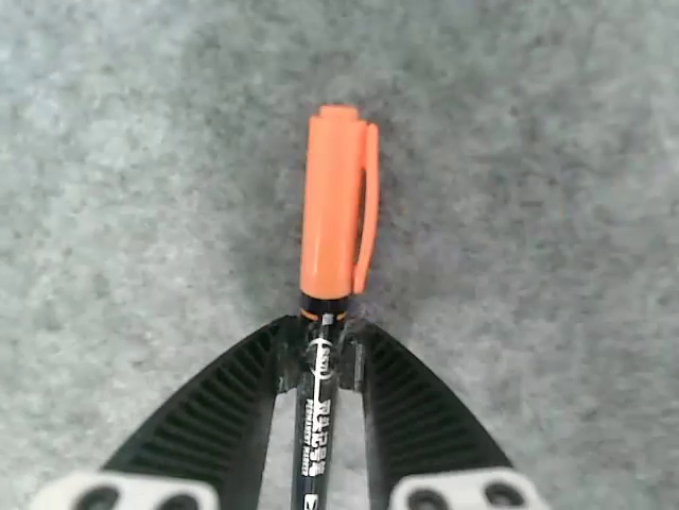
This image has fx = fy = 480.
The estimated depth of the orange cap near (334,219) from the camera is 0.101 meters.
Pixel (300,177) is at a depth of 0.113 meters.
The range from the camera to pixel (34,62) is 0.110 meters.
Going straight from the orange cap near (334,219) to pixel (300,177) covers 0.018 meters.
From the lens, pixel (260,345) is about 0.111 meters away.
